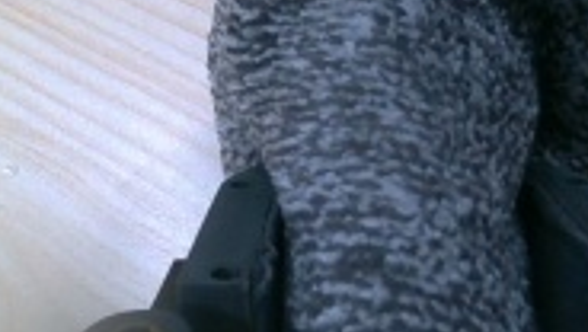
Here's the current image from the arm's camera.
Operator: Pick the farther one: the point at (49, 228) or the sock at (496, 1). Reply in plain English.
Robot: Of the point at (49, 228) and the sock at (496, 1), the one with the larger depth is the point at (49, 228).
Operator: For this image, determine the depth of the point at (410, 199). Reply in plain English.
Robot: The distance from the camera to the point at (410, 199) comes out to 78 millimeters.
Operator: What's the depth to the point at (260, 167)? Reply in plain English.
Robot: The point at (260, 167) lies at roughly 96 millimeters from the camera.
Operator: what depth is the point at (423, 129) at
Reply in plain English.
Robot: The camera sees the point at (423, 129) at a depth of 81 millimeters.
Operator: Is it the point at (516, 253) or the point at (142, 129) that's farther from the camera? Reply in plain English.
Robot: Between the point at (516, 253) and the point at (142, 129), the greater distance from the camera belongs to the point at (142, 129).
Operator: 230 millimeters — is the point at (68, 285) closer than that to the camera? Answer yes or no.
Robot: Yes.
